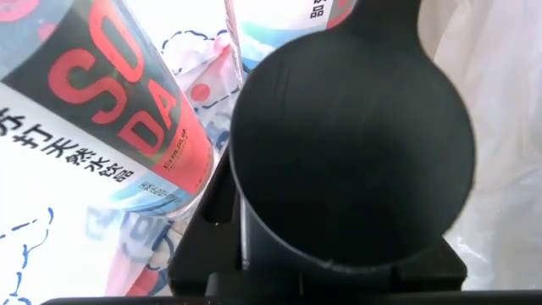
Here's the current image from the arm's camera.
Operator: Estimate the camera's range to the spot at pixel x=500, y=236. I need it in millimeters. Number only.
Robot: 156
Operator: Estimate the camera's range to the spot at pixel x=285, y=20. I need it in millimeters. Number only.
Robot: 98
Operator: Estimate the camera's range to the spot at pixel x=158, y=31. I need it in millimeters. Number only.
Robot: 183
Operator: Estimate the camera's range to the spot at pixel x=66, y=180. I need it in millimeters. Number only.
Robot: 68
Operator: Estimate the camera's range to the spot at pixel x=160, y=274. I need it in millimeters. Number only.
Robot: 163
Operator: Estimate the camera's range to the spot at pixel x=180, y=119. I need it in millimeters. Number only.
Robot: 91
